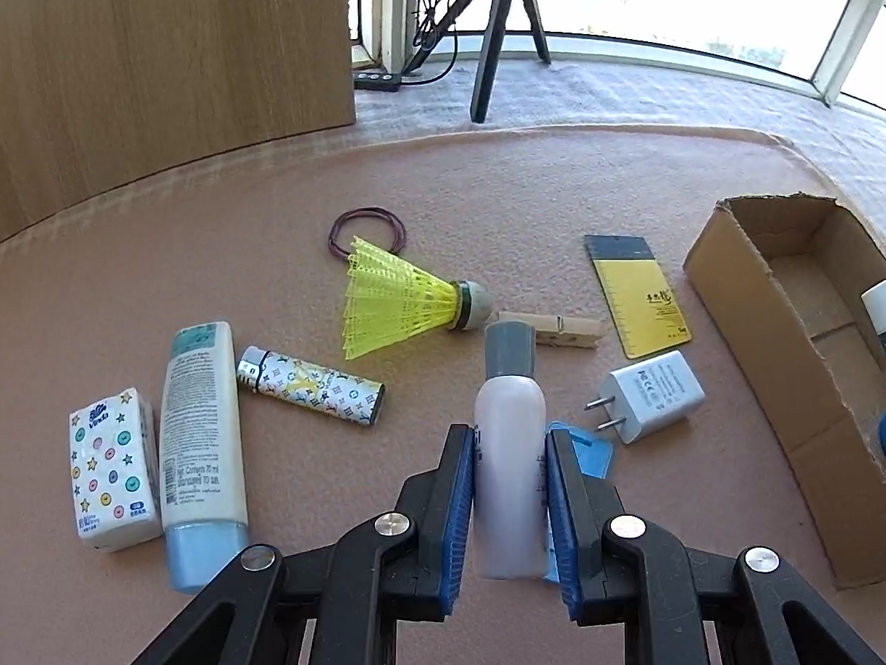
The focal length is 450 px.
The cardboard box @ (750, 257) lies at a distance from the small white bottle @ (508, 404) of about 19 cm.
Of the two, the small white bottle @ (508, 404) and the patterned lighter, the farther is the patterned lighter.
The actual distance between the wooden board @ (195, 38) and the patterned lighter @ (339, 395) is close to 32 cm.
